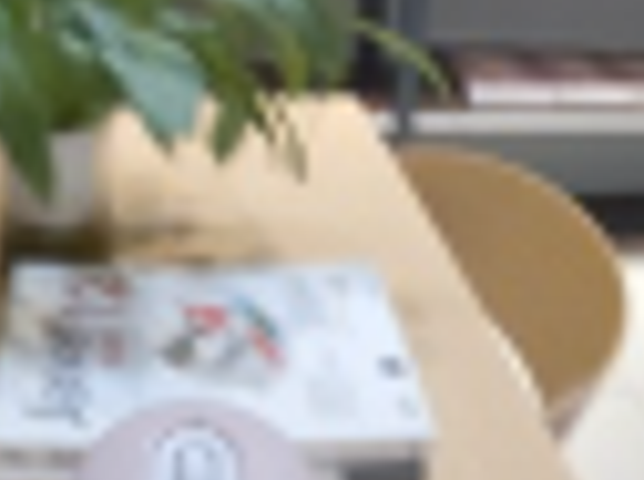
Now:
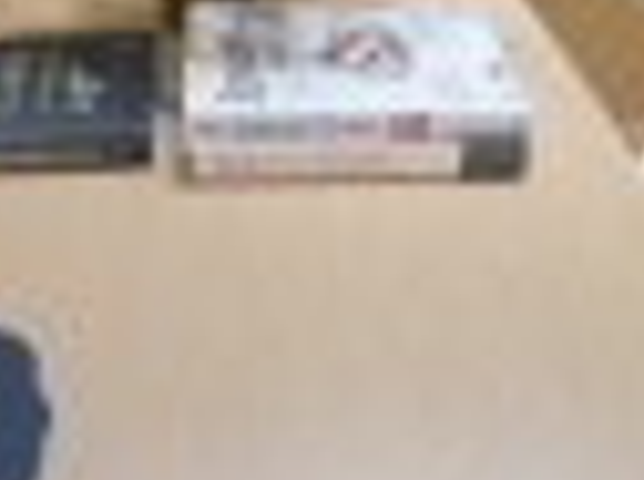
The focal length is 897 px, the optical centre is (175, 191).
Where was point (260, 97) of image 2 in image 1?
[82, 413]
